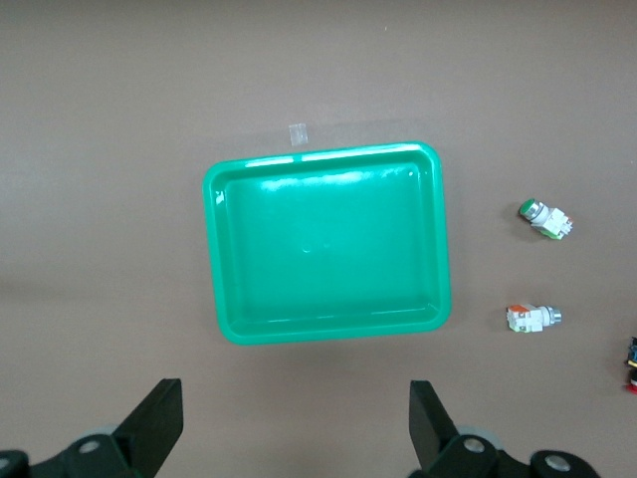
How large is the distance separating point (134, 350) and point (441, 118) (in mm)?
577

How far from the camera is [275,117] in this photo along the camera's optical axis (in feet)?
1.82

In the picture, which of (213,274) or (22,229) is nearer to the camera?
(213,274)

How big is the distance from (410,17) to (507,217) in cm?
31.0

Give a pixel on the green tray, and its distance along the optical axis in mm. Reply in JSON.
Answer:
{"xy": [329, 245], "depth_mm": 565}

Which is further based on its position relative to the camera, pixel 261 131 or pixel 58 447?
pixel 58 447

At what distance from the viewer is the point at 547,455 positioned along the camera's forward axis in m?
0.10

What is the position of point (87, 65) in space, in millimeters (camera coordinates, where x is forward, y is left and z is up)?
(564, 346, 263)

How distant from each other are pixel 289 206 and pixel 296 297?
0.14 m

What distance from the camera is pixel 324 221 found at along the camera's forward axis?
563 millimetres

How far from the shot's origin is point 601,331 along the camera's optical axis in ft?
1.81

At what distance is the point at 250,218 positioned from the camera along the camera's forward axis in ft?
1.87

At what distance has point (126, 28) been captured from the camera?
555 millimetres

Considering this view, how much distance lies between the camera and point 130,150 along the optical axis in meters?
0.57

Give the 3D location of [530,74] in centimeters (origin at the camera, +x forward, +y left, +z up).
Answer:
(52.7, -28.7, 23.3)

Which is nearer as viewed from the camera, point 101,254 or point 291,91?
point 291,91

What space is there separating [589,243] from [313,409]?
1.546 feet

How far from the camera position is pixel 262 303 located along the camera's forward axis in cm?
57.9
